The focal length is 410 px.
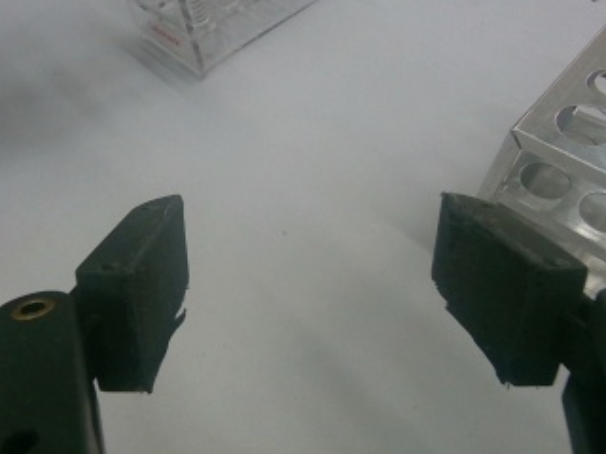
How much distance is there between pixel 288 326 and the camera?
0.184 meters

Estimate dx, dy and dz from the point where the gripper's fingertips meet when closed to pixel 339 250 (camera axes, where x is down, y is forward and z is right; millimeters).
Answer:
(5, 91, 15)

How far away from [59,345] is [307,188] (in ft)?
0.569

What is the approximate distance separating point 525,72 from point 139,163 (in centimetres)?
24.4

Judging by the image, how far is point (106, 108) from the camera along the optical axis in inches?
10.41

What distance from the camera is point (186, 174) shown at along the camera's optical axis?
23.2 centimetres

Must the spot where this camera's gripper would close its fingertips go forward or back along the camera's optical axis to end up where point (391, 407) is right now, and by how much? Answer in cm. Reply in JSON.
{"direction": "forward", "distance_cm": 5.3}

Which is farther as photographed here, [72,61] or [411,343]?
[72,61]

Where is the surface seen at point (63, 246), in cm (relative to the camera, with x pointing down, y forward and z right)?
(1.1, 21.0, -12.6)

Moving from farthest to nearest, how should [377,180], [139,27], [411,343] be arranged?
[139,27] > [377,180] > [411,343]

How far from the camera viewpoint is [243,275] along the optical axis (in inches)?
7.80

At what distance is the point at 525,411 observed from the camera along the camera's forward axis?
0.163m

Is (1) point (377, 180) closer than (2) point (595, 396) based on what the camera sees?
No

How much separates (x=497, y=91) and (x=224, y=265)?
0.194 metres

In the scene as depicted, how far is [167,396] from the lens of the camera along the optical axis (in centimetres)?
17.0

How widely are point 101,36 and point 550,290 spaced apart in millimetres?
345

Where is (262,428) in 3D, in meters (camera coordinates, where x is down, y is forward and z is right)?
(0.080, 0.163, -0.016)

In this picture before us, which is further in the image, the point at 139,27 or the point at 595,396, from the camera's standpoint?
the point at 139,27

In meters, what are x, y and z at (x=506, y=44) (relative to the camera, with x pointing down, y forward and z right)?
(-0.121, 0.278, 0.134)

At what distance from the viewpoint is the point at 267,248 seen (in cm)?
20.5

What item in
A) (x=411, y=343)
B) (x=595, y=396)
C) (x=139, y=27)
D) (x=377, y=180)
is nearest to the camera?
(x=595, y=396)

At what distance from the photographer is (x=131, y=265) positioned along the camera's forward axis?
70 millimetres

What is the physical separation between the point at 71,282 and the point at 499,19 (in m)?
0.319

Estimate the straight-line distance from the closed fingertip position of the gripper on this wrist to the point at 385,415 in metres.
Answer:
0.090

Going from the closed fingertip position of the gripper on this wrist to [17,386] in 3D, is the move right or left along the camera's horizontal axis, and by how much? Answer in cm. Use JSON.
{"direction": "left", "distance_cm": 4.0}

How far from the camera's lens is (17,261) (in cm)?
20.6

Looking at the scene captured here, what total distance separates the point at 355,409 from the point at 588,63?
158mm
